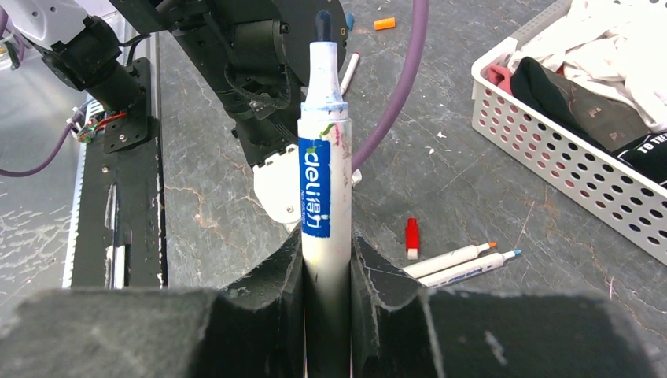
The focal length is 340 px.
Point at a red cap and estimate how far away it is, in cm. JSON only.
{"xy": [410, 228], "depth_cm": 33.6}
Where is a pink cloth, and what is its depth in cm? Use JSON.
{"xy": [499, 72], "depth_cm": 32.4}
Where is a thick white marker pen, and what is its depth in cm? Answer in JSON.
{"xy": [491, 261], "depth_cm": 30.8}
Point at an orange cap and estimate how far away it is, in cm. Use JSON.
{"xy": [383, 24], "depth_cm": 50.1}
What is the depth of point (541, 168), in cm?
33.4
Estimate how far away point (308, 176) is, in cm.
9.2
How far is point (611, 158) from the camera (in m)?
0.258
